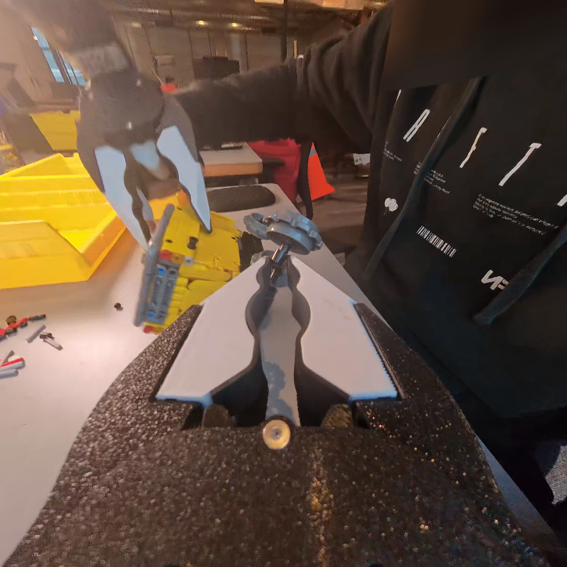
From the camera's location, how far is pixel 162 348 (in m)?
0.077

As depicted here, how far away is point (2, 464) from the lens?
0.605ft

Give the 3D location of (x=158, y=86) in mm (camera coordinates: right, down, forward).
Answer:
(-117, -184, 222)

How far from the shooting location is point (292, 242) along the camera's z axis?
0.458 ft

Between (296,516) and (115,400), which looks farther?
(115,400)

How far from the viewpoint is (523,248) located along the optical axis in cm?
18.2

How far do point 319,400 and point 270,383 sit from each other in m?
0.178

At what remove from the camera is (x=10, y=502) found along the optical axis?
0.550 ft

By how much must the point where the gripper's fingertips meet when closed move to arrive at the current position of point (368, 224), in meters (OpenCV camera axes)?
(0.129, -0.074, 0.208)

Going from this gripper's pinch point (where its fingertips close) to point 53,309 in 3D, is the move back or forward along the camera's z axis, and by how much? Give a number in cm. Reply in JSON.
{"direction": "forward", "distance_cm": 16.2}

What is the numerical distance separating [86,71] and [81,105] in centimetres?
2.8

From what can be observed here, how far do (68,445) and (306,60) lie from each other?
1.772ft

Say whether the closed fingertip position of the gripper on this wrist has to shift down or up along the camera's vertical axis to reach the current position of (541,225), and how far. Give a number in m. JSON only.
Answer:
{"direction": "up", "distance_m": 0.027}

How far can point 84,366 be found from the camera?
9.85 inches

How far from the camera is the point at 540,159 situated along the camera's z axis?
0.171 meters

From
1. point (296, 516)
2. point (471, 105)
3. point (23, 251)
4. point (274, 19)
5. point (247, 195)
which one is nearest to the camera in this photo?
point (296, 516)

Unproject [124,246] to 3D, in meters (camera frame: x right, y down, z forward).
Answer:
(-0.297, -0.069, 0.445)

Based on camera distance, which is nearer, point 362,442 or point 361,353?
point 362,442

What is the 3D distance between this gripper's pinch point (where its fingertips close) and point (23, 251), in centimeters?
37.7

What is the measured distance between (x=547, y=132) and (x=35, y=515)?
444mm

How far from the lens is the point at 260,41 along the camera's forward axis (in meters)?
4.904

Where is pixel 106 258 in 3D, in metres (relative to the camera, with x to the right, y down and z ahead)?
(-0.307, -0.043, 0.412)

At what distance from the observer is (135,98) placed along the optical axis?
0.218 m

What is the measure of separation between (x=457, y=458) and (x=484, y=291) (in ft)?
0.699

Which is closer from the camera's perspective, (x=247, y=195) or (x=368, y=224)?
(x=368, y=224)

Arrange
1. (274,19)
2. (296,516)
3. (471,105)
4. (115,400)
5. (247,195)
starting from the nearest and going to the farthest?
1. (296,516)
2. (115,400)
3. (471,105)
4. (247,195)
5. (274,19)

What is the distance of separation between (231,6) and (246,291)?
6.705m
